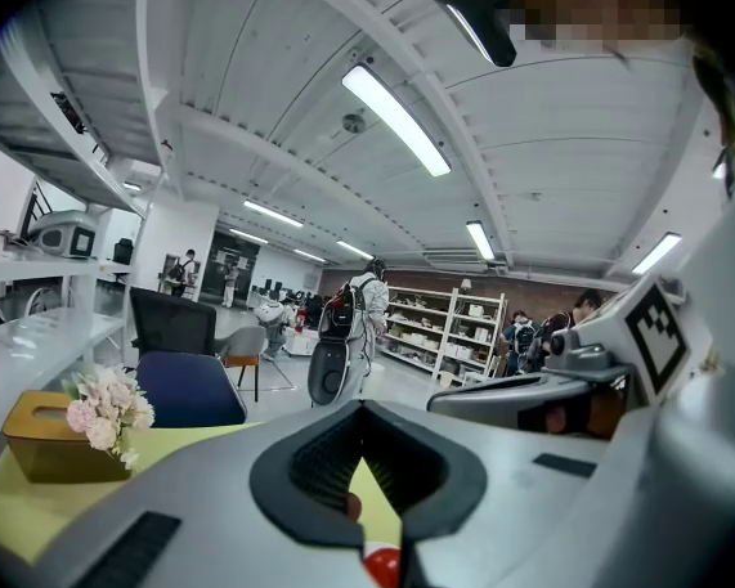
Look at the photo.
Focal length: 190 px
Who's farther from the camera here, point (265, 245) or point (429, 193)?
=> point (265, 245)
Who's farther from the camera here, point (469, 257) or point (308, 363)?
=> point (469, 257)
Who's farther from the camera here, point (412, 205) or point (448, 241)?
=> point (448, 241)
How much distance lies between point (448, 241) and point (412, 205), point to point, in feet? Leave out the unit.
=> 4.5
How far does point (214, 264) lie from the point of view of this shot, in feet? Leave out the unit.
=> 14.0
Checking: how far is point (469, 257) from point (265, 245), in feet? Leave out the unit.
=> 16.3
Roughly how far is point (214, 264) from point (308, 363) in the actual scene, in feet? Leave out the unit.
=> 12.5
